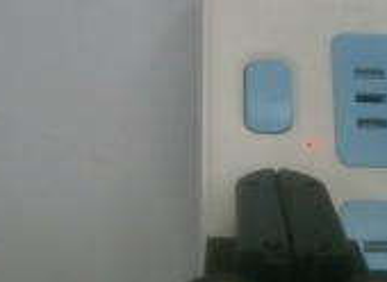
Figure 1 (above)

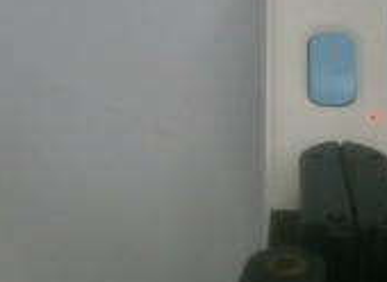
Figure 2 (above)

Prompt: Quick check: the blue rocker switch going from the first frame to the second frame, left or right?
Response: Right.

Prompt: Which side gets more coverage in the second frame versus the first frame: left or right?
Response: Left.

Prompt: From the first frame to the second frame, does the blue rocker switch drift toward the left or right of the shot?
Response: Right.

